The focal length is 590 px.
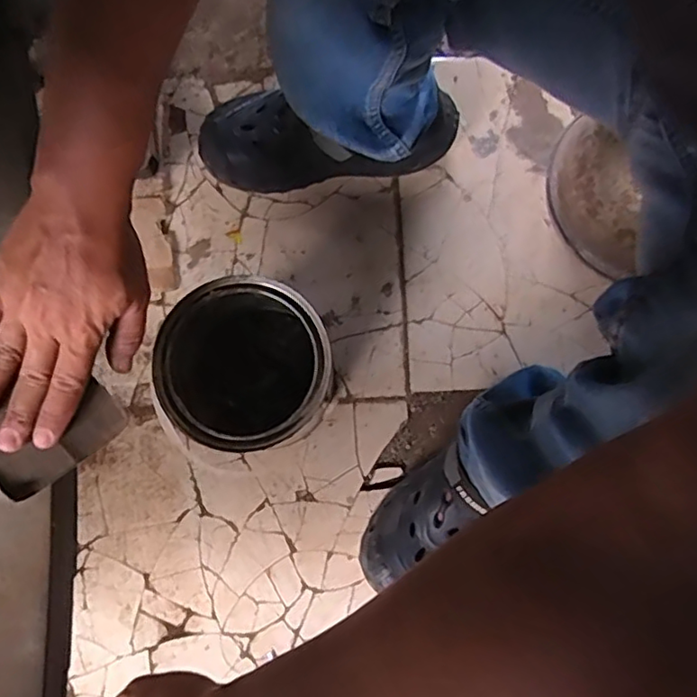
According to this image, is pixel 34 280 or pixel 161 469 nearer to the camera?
pixel 34 280

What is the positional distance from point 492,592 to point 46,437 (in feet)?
1.008

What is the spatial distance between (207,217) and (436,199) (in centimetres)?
26.7

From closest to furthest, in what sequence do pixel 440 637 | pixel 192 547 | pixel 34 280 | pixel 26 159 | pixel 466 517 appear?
pixel 440 637 → pixel 34 280 → pixel 26 159 → pixel 466 517 → pixel 192 547

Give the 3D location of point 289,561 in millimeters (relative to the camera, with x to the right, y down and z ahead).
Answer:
(-63, 229, 638)

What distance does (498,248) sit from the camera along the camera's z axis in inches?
26.34

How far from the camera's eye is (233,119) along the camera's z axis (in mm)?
653

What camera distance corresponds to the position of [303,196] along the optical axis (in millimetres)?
691

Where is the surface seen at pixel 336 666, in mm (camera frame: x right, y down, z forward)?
(-5, 125, 234)

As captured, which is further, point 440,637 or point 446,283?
point 446,283

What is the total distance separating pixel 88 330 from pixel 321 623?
418 millimetres

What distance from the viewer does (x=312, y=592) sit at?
24.96 inches

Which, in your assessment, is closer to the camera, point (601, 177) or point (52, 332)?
point (52, 332)

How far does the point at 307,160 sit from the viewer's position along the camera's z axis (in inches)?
26.13

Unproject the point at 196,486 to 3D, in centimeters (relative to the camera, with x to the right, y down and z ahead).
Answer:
(-16.5, 15.1, 64.7)

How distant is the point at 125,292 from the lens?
382 millimetres

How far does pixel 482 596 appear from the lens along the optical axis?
200 millimetres

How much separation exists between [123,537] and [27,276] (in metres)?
0.365

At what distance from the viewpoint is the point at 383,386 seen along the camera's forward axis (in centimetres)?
66.0

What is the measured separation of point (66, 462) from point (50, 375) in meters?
0.058

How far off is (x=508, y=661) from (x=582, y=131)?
0.567 meters

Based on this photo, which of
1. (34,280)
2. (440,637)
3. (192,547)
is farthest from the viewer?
(192,547)

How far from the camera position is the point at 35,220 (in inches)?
14.10
